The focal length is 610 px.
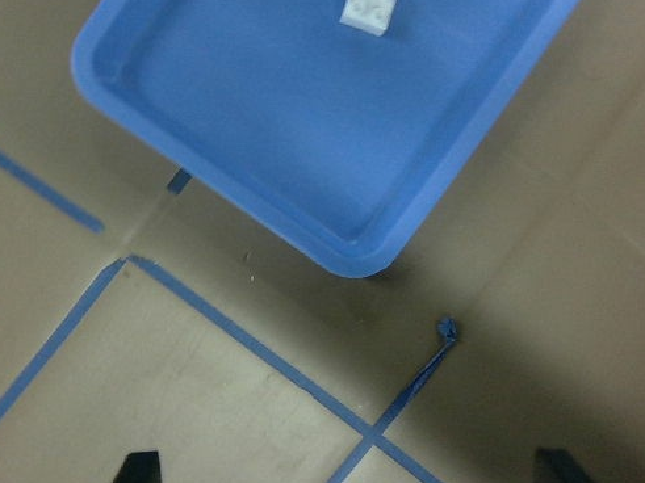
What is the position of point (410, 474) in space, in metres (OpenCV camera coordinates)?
(0.070, 0.186, 0.490)

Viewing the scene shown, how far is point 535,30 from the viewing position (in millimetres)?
437

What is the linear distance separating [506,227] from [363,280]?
0.390 feet

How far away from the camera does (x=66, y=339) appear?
0.453 metres

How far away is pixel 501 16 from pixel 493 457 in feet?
1.132

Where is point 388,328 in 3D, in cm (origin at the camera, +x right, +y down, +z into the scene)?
(5.1, 6.8, 47.7)

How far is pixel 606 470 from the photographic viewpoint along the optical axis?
50.6 cm

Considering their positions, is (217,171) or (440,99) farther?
(440,99)

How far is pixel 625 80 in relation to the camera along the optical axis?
0.477 metres

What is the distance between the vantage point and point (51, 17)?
0.431 metres

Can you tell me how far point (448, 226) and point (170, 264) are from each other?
21.5cm

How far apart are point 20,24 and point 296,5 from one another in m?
0.199

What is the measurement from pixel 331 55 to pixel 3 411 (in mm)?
365

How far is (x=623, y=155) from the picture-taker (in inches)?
19.00

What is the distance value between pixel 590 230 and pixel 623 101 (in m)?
0.102

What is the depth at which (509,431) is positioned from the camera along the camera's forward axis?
49.5cm

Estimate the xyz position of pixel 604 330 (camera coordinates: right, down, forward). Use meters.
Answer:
(0.226, 0.071, 0.495)

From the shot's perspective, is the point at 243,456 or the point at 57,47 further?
the point at 243,456

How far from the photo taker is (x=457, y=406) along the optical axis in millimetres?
489

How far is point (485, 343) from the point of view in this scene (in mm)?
486

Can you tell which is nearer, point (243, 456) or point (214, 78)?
point (214, 78)
